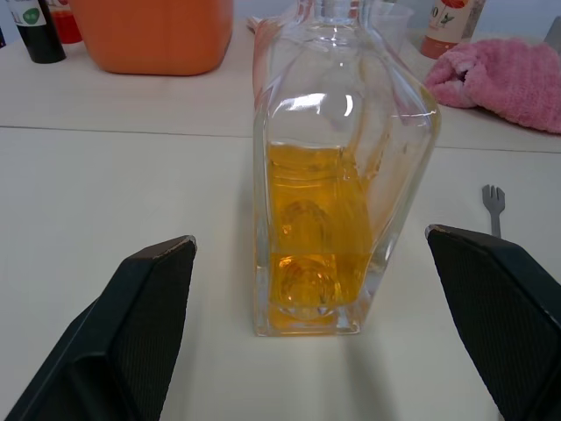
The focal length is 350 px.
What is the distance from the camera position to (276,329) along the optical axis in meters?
0.16

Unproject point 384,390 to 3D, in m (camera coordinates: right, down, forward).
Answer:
(0.046, 0.077, 0.145)

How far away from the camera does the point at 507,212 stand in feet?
0.78

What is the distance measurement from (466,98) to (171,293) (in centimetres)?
37.7

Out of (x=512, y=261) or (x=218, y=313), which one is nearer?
(x=512, y=261)

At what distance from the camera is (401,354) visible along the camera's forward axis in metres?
0.16

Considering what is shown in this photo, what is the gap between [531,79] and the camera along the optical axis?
1.106 feet

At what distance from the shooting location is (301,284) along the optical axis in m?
0.14

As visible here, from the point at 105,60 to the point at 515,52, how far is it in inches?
17.12

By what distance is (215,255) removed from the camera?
0.20 m

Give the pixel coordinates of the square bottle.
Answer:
[337,167]

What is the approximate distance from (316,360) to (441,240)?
89 mm

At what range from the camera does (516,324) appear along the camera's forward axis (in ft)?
0.21

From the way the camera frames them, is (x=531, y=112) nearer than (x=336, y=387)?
No

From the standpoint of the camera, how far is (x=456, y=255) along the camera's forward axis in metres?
0.09

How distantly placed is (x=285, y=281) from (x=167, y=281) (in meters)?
0.07

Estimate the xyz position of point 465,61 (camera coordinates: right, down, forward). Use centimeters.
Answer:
(20.1, -15.5, 36.3)

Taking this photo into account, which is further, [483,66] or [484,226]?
[483,66]
